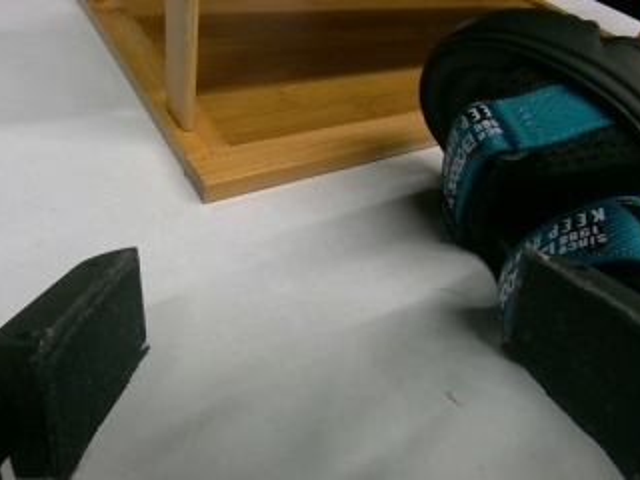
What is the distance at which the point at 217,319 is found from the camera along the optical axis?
0.455 ft

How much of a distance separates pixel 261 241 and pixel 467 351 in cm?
8.4

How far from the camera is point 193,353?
12.9 centimetres

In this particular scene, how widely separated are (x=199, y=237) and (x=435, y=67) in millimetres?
113

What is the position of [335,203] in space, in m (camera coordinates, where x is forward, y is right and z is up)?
(0.189, 0.006, 0.016)

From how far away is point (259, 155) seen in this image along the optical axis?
0.183 meters

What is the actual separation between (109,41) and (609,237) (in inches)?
9.53

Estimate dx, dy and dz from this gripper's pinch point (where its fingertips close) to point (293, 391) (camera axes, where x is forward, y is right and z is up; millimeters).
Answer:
(15, -9, -38)

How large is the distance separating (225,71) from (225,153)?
0.078 m

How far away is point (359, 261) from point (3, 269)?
0.123 metres

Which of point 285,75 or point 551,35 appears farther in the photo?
point 285,75

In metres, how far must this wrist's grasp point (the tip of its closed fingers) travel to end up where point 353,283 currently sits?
0.051

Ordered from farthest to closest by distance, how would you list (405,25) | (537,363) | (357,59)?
(405,25) > (357,59) > (537,363)

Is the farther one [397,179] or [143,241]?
[397,179]

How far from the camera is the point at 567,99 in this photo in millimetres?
146

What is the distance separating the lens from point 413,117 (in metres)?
0.235

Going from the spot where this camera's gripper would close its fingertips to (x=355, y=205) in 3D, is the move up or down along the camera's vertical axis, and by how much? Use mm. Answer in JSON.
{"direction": "up", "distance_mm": 23}

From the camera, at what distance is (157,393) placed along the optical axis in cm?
11.9

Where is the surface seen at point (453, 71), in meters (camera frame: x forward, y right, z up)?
(0.170, 0.051, 0.065)

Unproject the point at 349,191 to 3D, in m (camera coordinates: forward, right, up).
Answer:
(0.197, 0.013, 0.022)

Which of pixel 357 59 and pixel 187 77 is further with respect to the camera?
pixel 357 59

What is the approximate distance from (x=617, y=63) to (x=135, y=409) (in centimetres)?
17.8

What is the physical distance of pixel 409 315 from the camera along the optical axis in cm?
15.9

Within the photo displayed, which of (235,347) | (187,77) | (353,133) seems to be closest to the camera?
(235,347)

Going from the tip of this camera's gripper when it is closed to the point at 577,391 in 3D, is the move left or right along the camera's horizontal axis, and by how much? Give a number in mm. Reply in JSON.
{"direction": "right", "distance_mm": 45}

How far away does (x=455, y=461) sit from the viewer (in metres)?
0.128

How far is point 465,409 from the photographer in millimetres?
140
